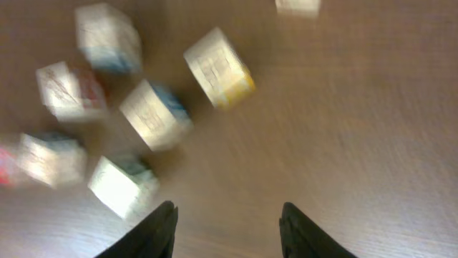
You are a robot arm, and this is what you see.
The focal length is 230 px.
Question: how far should the hand go to the side and up or down to be in front of the block at pixel x=220, y=71
(in mm) Answer in a sentence.
Answer: That's 5 mm to the left and 42 mm up.

Question: What's the range from the camera to the block at pixel x=220, y=71? (in mm) Answer in a sentence.
Answer: I'd estimate 149 mm.

